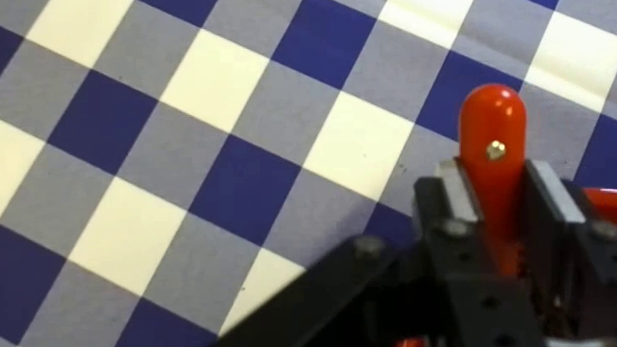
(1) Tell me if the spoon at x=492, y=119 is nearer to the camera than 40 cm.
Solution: Yes.
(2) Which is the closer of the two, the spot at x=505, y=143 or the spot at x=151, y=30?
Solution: The spot at x=505, y=143.
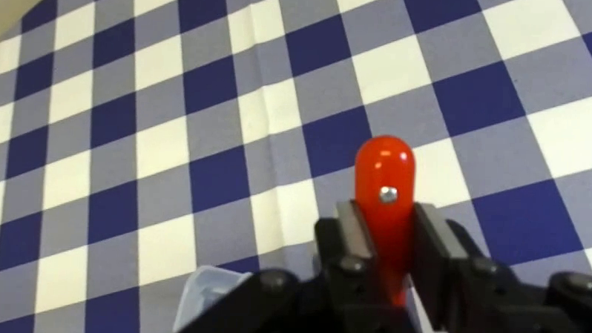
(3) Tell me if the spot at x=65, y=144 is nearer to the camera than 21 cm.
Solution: No.
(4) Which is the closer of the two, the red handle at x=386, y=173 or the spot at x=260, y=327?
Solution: The spot at x=260, y=327.
